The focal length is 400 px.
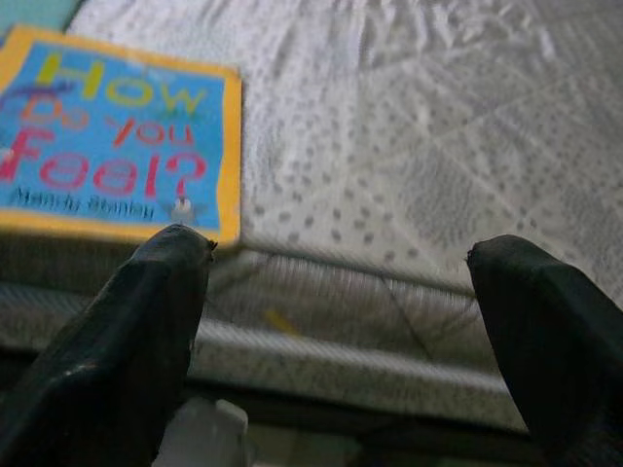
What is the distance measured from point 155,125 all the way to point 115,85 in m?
0.048

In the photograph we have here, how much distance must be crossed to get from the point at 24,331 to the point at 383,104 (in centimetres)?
33.8

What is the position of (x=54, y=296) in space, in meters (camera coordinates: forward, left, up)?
(0.245, 0.160, -0.043)

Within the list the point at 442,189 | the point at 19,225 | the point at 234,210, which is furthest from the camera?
the point at 442,189

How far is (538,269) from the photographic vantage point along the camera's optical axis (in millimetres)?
74

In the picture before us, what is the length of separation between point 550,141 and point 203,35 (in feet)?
1.129

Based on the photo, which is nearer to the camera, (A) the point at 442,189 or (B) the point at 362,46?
(A) the point at 442,189

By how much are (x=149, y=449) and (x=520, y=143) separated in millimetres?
396

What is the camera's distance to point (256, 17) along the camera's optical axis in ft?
1.286

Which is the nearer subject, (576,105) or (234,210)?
(234,210)

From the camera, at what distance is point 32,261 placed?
0.229 m

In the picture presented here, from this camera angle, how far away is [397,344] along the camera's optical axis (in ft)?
0.887

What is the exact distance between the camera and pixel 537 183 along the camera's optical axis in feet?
1.123

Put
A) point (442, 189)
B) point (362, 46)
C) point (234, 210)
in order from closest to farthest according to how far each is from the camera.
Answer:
point (234, 210)
point (442, 189)
point (362, 46)

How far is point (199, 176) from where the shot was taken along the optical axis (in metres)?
0.254

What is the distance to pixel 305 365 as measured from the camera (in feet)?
0.977

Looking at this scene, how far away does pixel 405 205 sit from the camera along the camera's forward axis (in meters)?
0.288

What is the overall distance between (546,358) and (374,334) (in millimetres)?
201

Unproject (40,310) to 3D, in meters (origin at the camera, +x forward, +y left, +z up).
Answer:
(0.256, 0.176, -0.054)

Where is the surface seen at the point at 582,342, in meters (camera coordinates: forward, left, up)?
(0.061, -0.042, -0.018)

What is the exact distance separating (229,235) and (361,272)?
84 mm

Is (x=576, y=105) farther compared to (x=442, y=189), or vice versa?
(x=576, y=105)

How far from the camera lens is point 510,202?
31.8 cm
